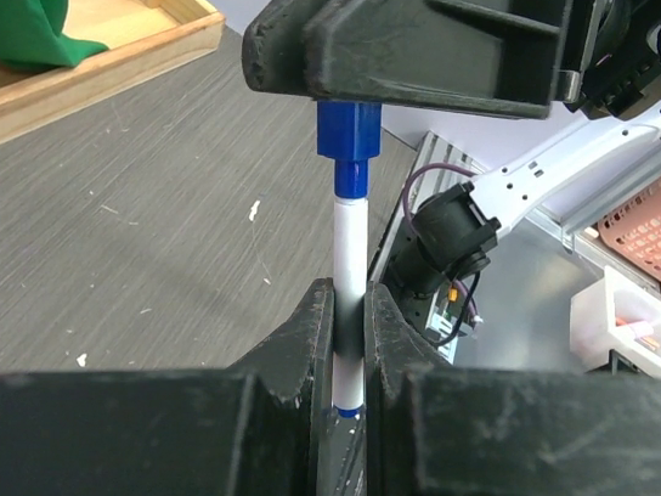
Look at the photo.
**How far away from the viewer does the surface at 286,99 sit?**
Roughly 0.68 m.

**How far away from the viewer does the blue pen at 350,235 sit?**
Roughly 0.13 m.

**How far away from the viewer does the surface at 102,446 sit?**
Roughly 0.03 m.

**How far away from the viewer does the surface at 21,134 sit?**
Roughly 0.48 m.

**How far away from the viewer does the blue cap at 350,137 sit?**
Roughly 0.11 m.

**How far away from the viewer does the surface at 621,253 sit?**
Roughly 0.84 m.

